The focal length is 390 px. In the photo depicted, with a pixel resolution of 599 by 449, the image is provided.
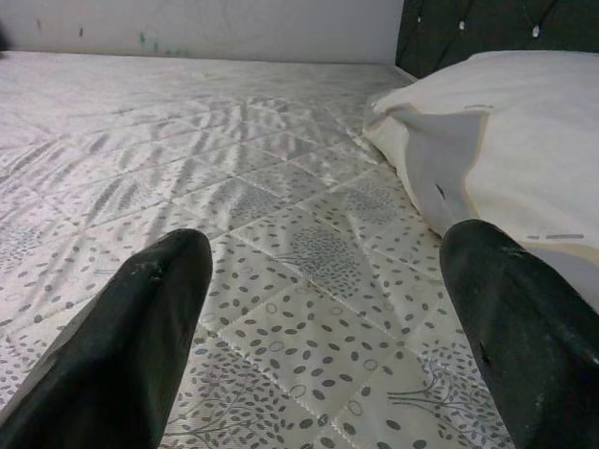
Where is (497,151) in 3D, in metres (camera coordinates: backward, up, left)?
(-0.314, 0.059, -0.160)

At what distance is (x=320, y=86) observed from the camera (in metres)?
1.000

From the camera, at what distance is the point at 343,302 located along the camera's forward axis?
0.329 metres

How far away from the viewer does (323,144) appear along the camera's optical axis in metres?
0.654

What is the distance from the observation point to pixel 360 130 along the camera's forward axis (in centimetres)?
72.4

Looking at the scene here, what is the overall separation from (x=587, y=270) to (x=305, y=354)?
0.179 m

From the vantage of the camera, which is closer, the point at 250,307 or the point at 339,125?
the point at 250,307

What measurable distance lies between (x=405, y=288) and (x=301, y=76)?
0.898 meters

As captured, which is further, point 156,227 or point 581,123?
point 156,227

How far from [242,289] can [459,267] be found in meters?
0.259

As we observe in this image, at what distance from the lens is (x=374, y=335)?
30.0cm

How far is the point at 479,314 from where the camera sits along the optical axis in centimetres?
8.1

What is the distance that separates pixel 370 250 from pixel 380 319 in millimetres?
100

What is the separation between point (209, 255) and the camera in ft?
0.341

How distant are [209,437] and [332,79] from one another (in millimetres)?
1022

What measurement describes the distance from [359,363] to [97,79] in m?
0.983

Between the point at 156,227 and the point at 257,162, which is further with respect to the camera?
the point at 257,162

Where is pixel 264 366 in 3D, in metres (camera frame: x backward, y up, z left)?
(-0.265, -0.096, 0.024)

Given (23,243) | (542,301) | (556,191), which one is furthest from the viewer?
(23,243)

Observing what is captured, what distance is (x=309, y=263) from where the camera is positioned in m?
0.371

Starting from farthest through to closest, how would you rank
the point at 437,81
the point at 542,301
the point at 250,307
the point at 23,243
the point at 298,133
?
the point at 298,133 > the point at 437,81 > the point at 23,243 > the point at 250,307 > the point at 542,301

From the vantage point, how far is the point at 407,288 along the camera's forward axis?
35.5 cm

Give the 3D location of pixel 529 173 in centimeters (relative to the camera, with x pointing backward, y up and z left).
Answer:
(-27.7, 3.7, -16.4)
